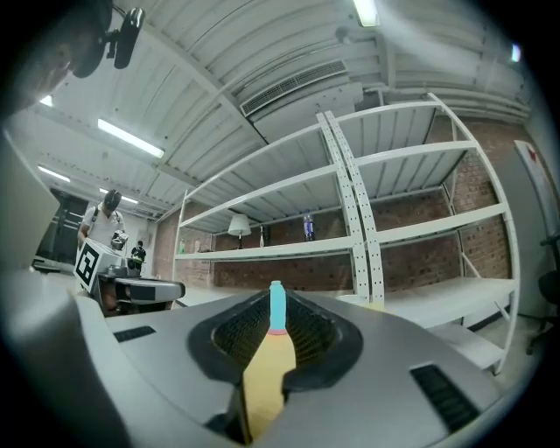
The distance from the camera to the surface at (248, 189) is 1.61 m.
The distance from the camera to the container near (276, 306) is 0.32 m.
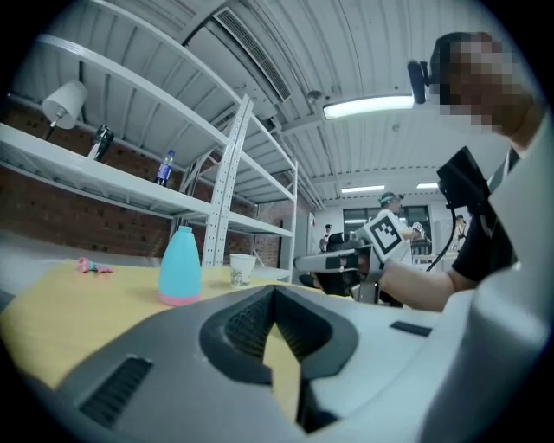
The distance from the camera to the surface at (244, 102) is 0.77 m.
The distance from the camera to the container near (182, 266) is 0.19 m.
